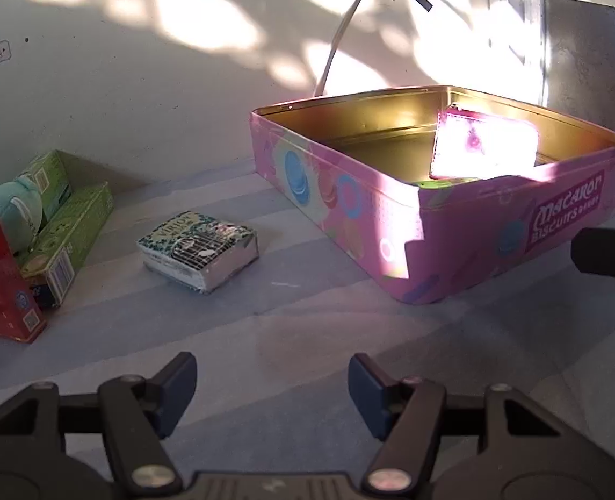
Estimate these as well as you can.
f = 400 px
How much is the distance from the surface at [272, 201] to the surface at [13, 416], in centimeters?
Looks like 31.7cm.

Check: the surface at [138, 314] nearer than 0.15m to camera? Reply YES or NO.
NO

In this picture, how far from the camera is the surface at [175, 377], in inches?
Approximately 4.3in.

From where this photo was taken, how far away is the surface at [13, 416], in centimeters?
Somewhere near 6.7cm.

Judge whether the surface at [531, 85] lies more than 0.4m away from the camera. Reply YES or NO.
YES

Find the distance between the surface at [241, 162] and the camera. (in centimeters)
Its depth is about 49.9cm.

